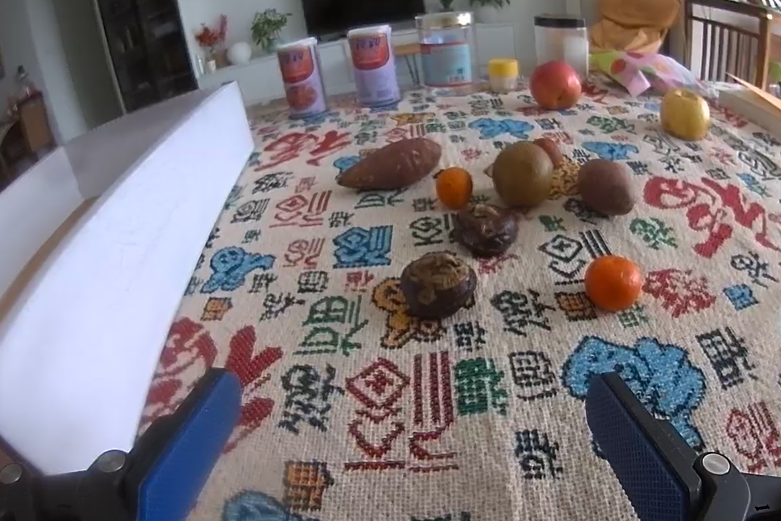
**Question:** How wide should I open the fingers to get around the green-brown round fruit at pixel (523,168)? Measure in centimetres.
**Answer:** Around 4.5 cm.

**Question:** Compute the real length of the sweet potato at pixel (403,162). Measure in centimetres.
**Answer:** Around 8.7 cm.

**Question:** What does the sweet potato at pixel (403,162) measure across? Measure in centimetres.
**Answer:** Around 3.7 cm.

